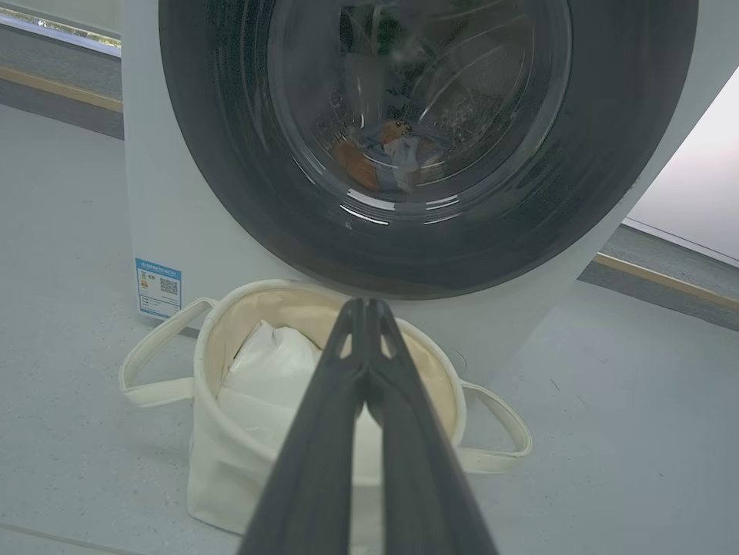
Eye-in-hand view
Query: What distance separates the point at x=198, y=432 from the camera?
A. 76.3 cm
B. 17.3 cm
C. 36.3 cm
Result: C. 36.3 cm
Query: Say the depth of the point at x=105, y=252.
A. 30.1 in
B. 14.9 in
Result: A. 30.1 in
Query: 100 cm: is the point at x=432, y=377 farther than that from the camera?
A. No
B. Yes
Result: A. No
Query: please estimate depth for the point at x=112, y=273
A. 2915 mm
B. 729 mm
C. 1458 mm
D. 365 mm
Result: B. 729 mm
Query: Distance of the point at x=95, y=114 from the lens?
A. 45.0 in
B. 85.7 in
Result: A. 45.0 in
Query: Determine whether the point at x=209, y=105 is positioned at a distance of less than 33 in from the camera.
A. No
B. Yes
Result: B. Yes
